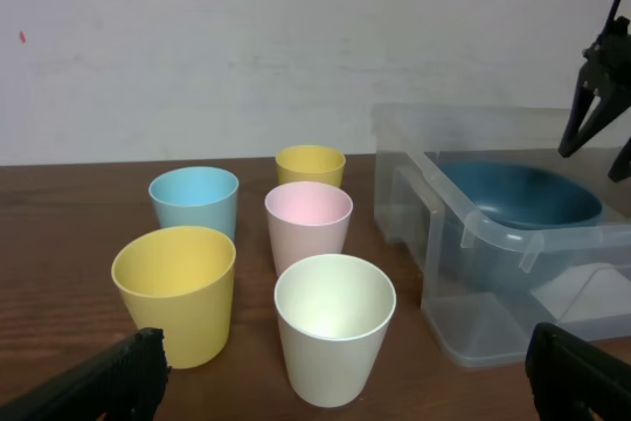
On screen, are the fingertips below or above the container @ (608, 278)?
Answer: below
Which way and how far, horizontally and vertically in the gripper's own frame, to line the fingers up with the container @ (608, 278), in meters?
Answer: 0.194 meters right, 0.090 meters down
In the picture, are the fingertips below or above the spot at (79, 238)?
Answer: below
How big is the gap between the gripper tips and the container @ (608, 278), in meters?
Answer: 0.261 meters
